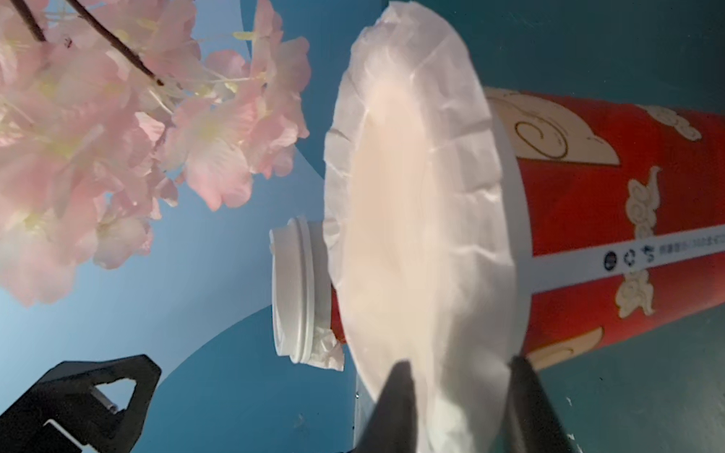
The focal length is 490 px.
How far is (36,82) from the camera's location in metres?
0.175

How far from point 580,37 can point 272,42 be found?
203mm

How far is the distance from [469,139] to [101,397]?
1.018 feet

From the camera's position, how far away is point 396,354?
12.8 centimetres

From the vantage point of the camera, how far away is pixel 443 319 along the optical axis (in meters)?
0.098

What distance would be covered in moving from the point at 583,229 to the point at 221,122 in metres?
0.118

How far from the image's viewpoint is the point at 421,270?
109 millimetres

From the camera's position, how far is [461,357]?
96 mm

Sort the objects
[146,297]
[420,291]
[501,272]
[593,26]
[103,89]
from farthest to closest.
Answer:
[146,297]
[593,26]
[103,89]
[420,291]
[501,272]

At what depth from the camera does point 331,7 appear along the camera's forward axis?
2.296ft

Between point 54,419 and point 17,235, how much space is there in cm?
21.8

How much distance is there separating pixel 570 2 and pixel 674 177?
0.691ft

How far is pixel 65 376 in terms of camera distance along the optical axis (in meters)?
0.329

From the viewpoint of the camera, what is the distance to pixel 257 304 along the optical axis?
869 mm

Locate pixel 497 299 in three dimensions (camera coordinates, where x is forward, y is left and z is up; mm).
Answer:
(92, -26, -12)

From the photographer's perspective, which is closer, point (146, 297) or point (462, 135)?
point (462, 135)

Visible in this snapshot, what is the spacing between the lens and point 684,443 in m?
0.243

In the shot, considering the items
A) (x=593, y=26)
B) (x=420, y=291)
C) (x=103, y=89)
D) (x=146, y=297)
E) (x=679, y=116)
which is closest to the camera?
(x=420, y=291)

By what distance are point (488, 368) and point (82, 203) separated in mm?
136

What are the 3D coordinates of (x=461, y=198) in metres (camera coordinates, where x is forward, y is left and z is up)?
(0.093, -0.019, 0.005)

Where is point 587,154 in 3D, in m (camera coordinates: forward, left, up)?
(0.116, -0.058, 0.017)

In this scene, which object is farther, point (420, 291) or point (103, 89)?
point (103, 89)
